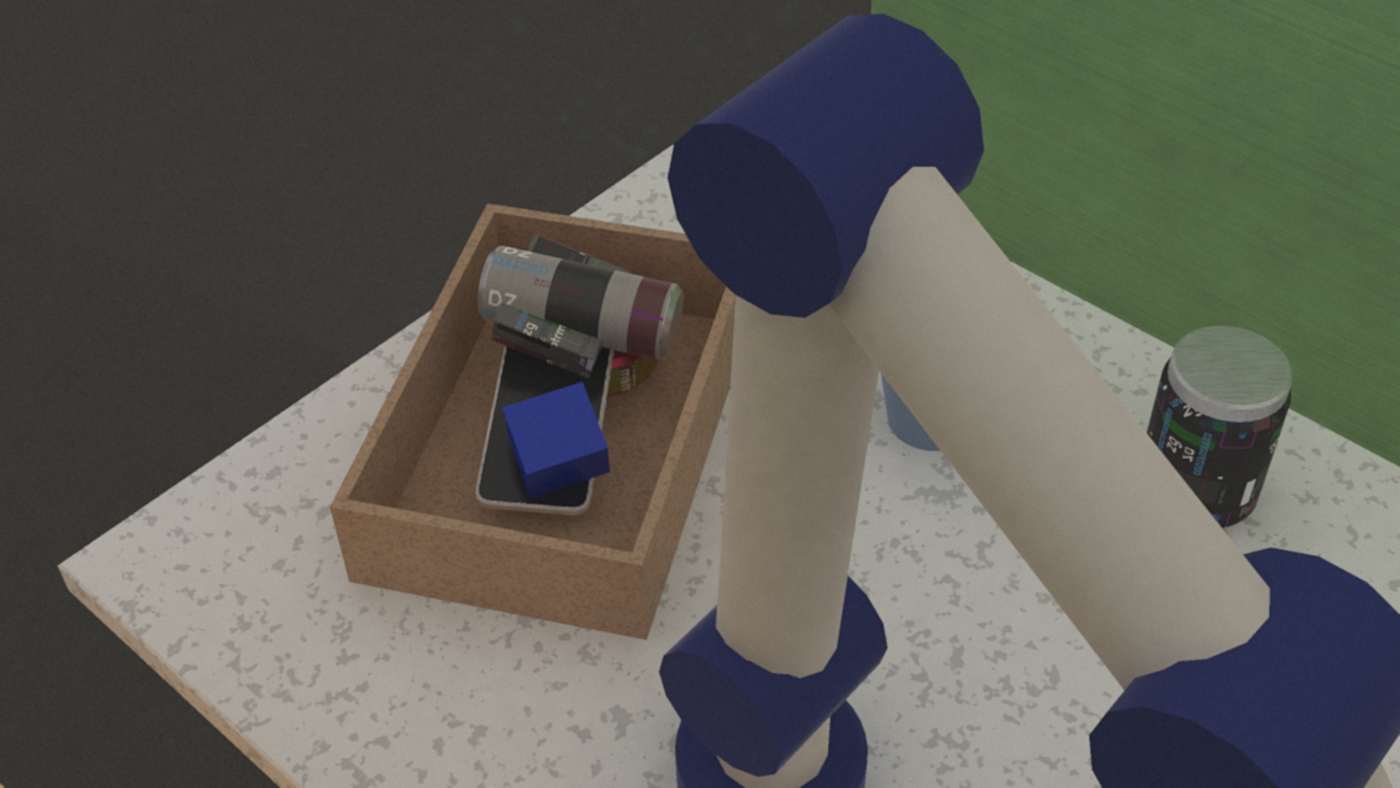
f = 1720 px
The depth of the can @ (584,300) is 45 inches.
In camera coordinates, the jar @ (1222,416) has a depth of 42 inches.
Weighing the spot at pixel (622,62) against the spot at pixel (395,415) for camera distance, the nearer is the spot at pixel (395,415).
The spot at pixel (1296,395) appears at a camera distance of 59 inches.
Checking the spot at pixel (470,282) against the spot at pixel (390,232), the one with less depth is the spot at pixel (470,282).
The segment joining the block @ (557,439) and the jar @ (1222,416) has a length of 16 inches.
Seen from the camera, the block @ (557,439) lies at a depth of 43 inches.
